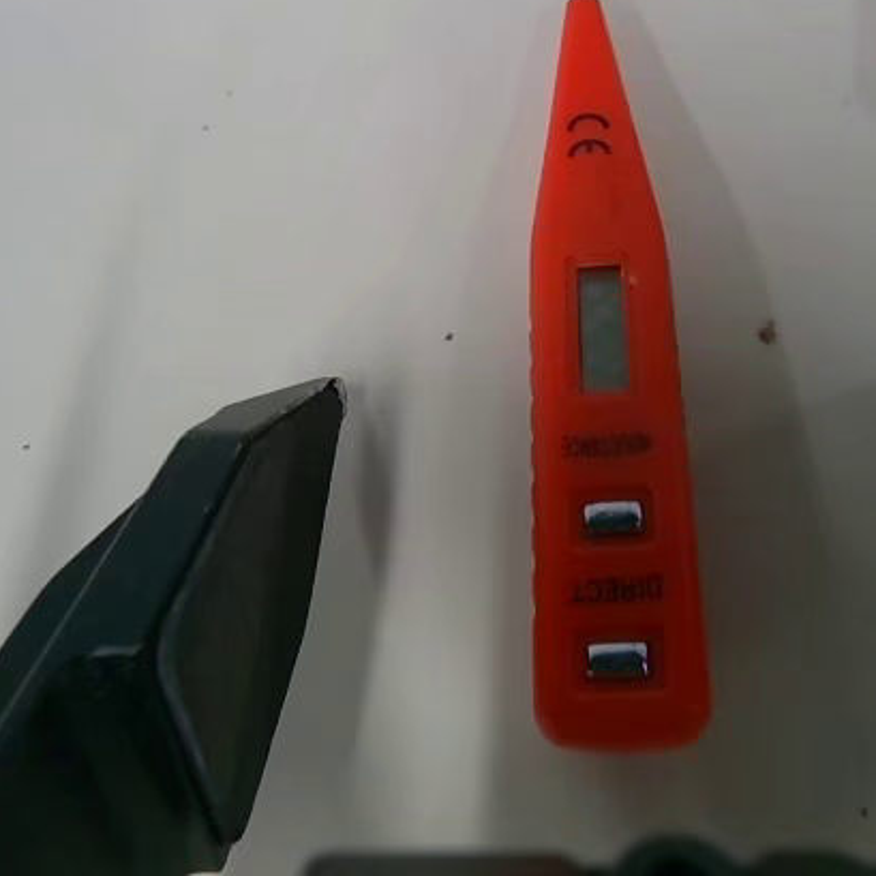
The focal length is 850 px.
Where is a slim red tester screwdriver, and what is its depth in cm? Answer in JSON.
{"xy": [602, 412], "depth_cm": 8.6}
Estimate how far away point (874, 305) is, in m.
0.105
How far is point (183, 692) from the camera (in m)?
0.061
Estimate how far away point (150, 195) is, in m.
0.119
